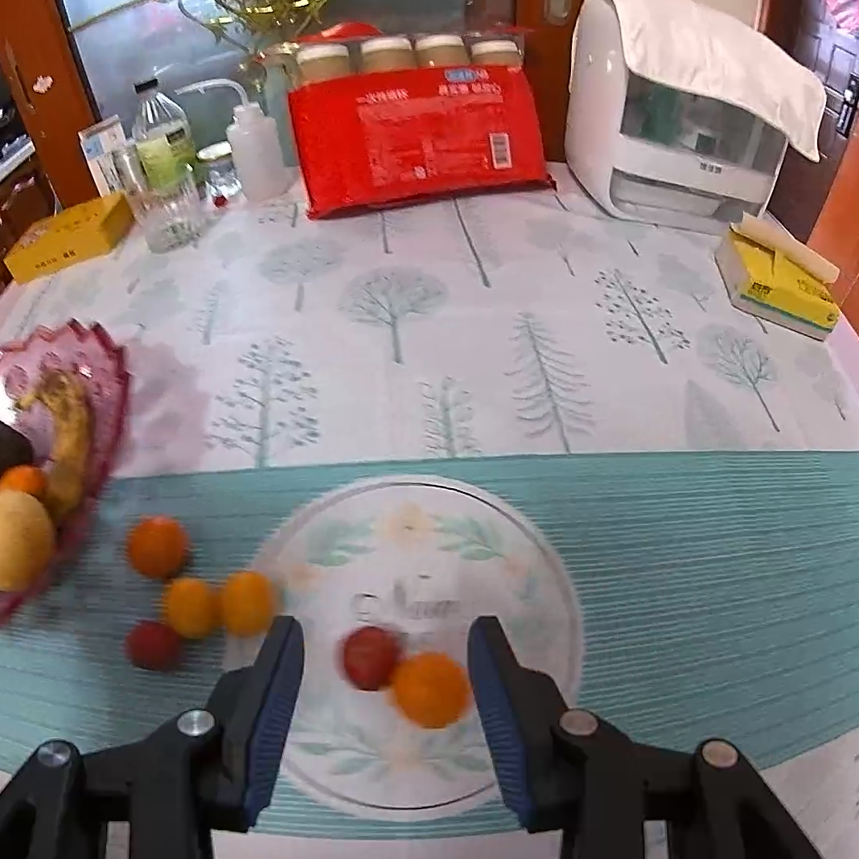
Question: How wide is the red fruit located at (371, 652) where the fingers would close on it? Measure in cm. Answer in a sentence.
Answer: The physical width of the red fruit located at (371, 652) comes out to 3.0 cm.

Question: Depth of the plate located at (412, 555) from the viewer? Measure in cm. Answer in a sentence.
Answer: In this image, the depth of the plate located at (412, 555) is roughly 28.9 cm.

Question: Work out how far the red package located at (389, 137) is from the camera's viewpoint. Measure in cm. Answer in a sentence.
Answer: Measured from the camera, the red package located at (389, 137) is 40.7 cm away.

